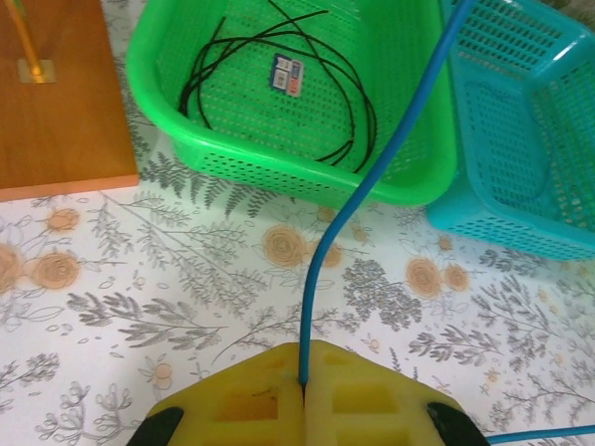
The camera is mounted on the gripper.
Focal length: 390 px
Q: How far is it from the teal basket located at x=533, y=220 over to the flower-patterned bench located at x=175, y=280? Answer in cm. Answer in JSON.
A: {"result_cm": 29.3}
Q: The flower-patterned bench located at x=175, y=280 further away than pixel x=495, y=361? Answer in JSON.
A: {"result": false}
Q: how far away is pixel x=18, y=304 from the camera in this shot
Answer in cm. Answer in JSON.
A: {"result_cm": 25.8}
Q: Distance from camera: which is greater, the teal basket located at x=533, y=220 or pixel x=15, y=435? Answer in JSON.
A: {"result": "teal basket located at x=533, y=220"}
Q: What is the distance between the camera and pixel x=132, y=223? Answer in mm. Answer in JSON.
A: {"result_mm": 306}
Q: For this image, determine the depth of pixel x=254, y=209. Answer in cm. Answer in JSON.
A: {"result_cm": 35.0}
